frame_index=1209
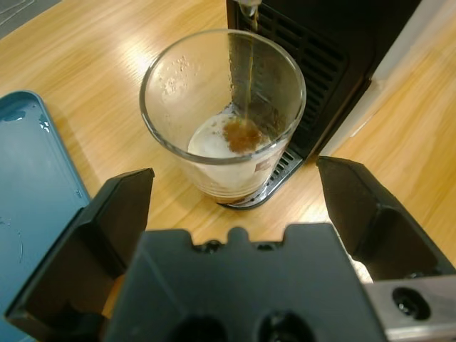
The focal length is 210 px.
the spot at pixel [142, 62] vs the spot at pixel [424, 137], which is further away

the spot at pixel [142, 62]

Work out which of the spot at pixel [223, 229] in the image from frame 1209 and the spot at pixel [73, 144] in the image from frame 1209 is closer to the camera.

the spot at pixel [223, 229] in the image from frame 1209

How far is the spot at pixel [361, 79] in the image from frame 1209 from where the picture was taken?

0.097 metres

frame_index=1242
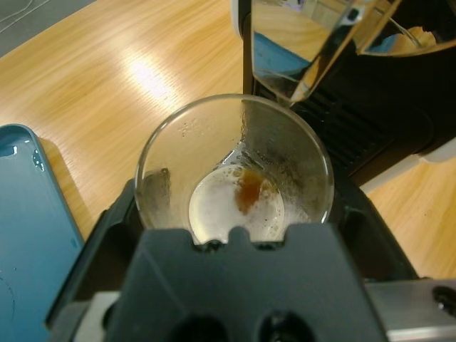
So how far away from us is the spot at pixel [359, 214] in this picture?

0.080 metres

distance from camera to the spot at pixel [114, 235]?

0.080 metres

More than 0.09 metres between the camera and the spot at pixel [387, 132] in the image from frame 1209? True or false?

true

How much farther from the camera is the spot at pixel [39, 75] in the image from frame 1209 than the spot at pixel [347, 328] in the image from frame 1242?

0.202 metres

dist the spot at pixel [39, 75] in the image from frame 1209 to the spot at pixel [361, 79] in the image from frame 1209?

0.330 metres

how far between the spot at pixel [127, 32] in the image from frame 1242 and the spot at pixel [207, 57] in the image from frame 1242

0.113 metres

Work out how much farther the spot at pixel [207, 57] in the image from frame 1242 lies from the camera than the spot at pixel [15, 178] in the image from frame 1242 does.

0.055 metres

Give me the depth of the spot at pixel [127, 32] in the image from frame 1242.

0.265 metres

